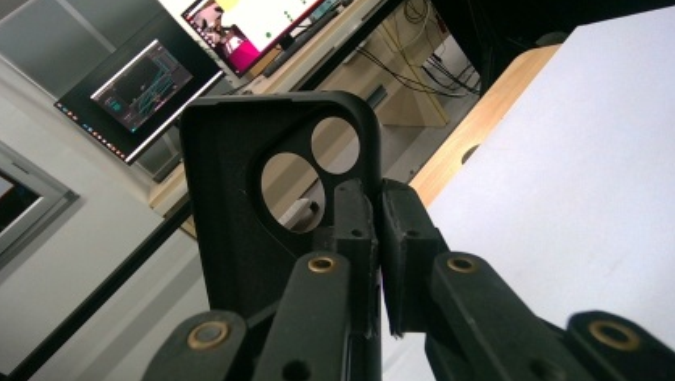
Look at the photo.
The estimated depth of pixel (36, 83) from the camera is 156.9 cm.
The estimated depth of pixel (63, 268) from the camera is 116.7 cm.
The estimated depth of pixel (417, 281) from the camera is 7.7 cm.
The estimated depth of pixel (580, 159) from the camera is 36.2 cm.
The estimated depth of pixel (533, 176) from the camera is 38.5 cm.
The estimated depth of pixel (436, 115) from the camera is 178.8 cm.
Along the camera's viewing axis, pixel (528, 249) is 33.0 cm out.
